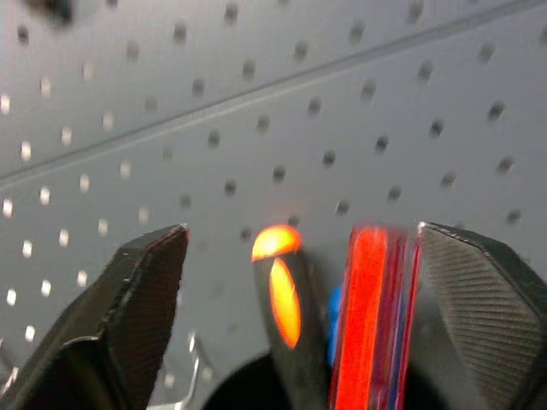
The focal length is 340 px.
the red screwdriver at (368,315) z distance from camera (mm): 123
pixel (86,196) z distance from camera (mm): 213
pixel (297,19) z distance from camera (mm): 174
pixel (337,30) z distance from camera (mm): 172
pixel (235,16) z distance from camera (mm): 178
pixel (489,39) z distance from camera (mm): 162
